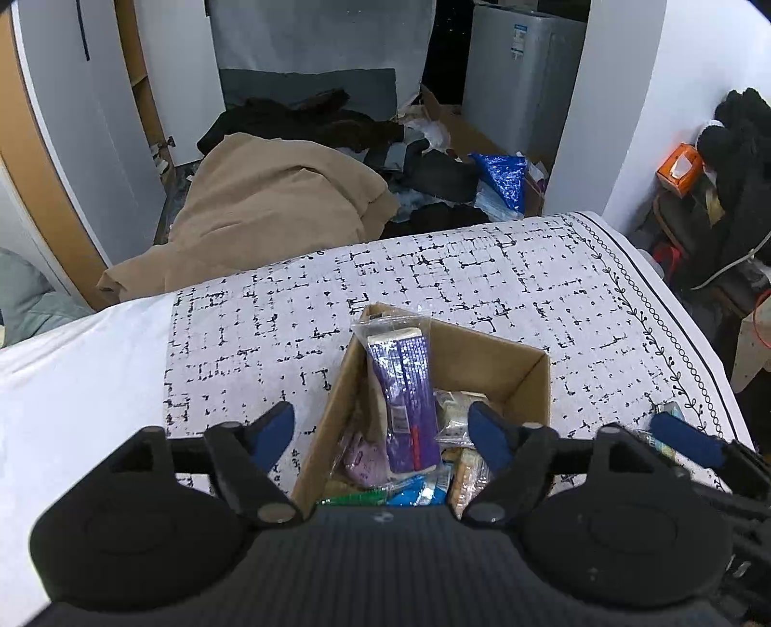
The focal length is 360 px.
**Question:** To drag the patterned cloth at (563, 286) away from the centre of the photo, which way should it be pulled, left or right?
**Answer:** right

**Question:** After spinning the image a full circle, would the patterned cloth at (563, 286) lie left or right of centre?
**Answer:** right

